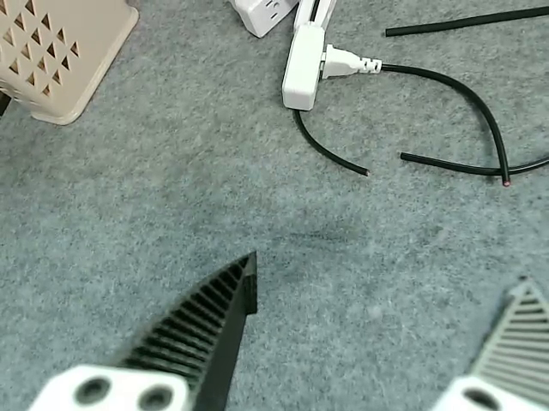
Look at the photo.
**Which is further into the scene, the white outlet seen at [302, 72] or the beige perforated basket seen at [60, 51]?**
beige perforated basket

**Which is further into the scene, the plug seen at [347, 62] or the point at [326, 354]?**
plug seen at [347, 62]

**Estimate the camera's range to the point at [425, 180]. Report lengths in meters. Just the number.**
0.22

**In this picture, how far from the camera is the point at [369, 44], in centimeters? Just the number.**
28

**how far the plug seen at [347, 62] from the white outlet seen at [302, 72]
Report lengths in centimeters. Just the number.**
3

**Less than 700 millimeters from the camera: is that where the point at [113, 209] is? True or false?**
True

